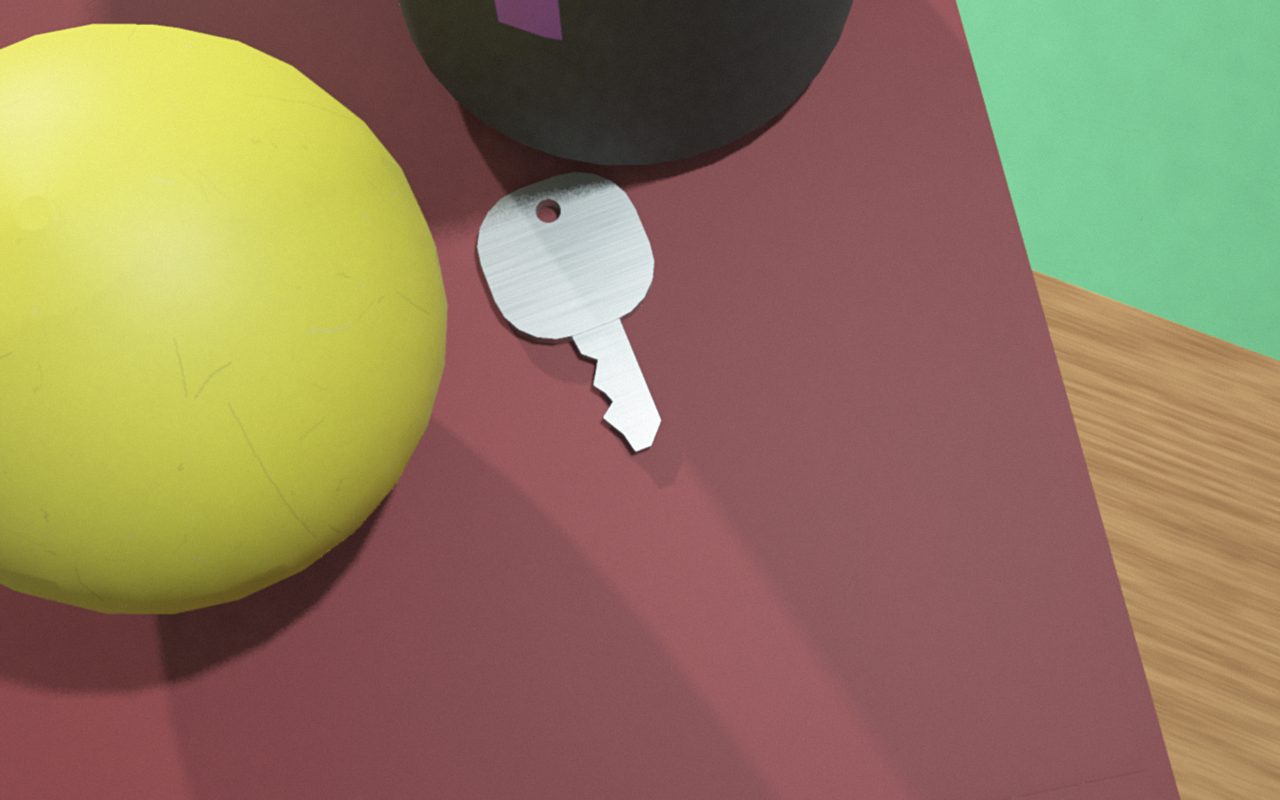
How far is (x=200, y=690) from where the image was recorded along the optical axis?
20.1 cm

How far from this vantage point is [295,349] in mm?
149

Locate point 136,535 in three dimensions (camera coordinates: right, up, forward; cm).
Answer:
(-5.4, -1.5, 15.0)

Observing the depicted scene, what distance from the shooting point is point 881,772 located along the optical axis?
0.198 m

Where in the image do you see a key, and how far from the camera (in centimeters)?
(576, 282), 21.3 centimeters

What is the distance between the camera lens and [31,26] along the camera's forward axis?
0.227 metres

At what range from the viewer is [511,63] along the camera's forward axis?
0.190 metres

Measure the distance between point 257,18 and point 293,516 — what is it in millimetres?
105

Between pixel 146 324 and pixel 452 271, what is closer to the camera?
pixel 146 324

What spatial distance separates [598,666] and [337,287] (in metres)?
0.075

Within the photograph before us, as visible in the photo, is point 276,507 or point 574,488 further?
point 574,488

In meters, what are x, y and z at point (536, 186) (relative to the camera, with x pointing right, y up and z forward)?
(-0.016, 0.033, 0.217)

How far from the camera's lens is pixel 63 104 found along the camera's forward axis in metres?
0.147

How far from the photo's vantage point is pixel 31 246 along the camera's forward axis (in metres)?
0.140

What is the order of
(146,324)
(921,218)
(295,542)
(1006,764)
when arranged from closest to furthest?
(146,324) < (295,542) < (1006,764) < (921,218)

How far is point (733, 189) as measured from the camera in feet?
0.722

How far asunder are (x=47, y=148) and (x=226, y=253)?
2.1 cm

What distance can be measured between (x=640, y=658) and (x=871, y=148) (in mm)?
88
